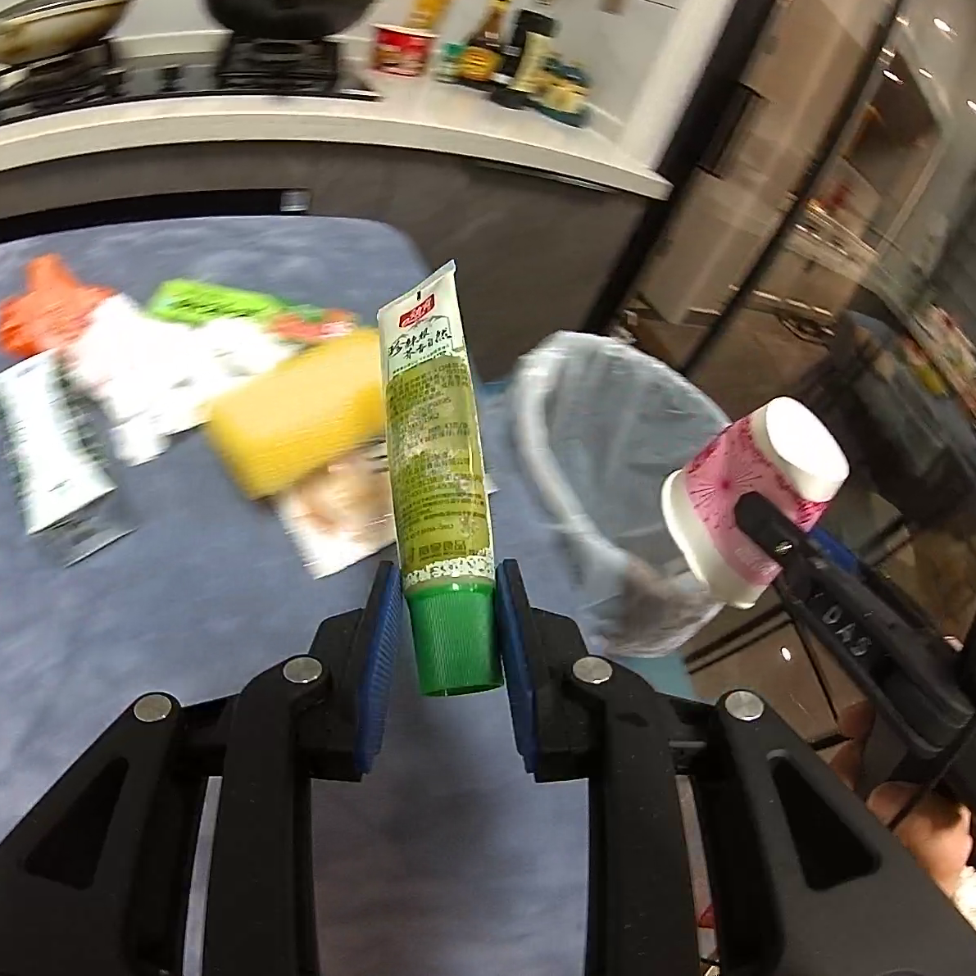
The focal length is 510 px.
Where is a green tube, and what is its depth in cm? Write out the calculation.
Pixel: (438, 436)
Opposite edges: (391, 486), (486, 474)
Size in pixels = √((486 − 391)² + (486 − 474)²) = 96 px
True size ≈ 2.4 cm
Distance = focal length × true size ÷ size in pixels = 510 × 2.4 ÷ 96 = 12.8 cm
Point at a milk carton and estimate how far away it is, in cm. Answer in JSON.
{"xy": [52, 469], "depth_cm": 19.3}
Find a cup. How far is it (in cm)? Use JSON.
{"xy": [721, 506], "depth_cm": 21.2}
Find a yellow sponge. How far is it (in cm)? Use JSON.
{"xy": [298, 419], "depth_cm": 25.0}
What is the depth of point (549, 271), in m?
0.937
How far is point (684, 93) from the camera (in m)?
0.717
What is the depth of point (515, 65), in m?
0.780
